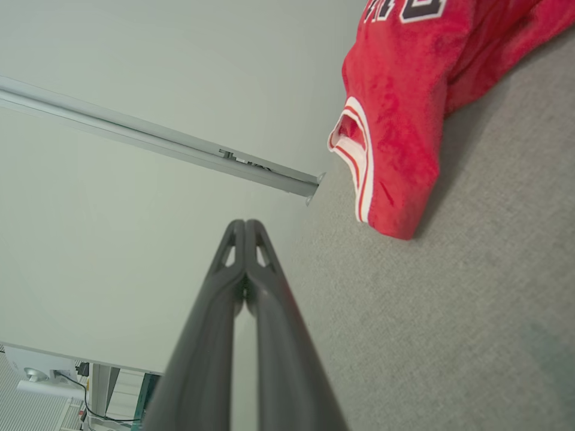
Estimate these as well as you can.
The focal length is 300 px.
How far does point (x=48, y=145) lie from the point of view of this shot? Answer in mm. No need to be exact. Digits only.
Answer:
631
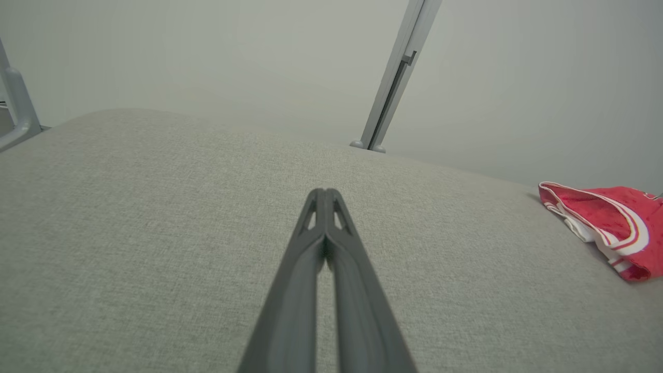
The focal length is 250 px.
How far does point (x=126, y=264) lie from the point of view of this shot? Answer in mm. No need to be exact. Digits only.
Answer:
176
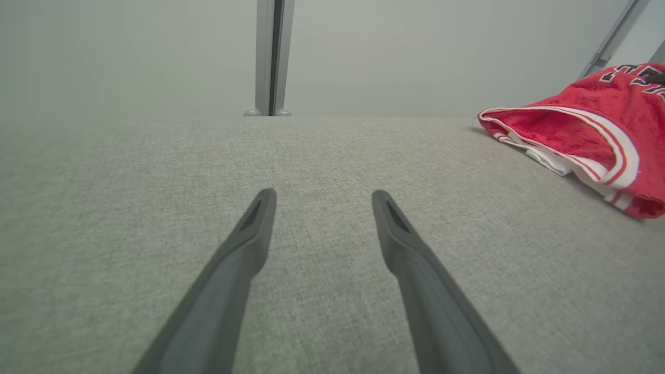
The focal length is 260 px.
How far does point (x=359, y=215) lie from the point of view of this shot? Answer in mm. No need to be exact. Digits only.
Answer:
154
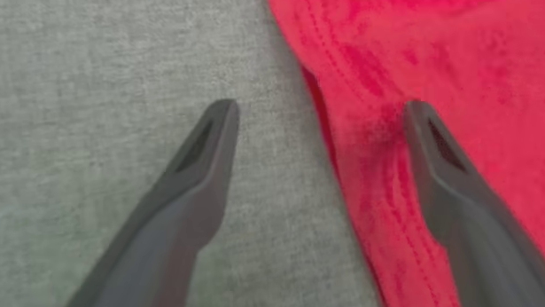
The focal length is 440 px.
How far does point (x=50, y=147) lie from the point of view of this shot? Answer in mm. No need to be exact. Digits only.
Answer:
116
